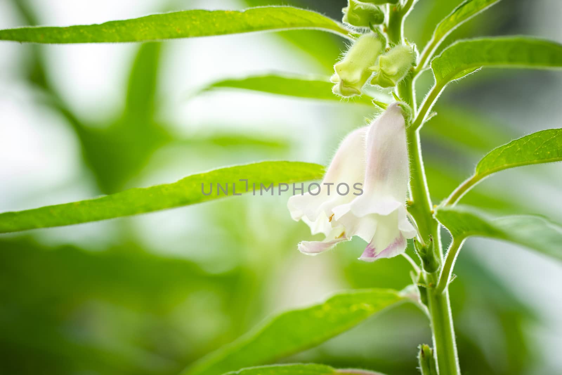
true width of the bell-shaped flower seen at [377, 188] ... 2 cm
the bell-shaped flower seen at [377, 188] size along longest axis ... 3 cm
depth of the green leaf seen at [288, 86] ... 18 cm
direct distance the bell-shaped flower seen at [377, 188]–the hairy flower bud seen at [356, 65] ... 2 cm
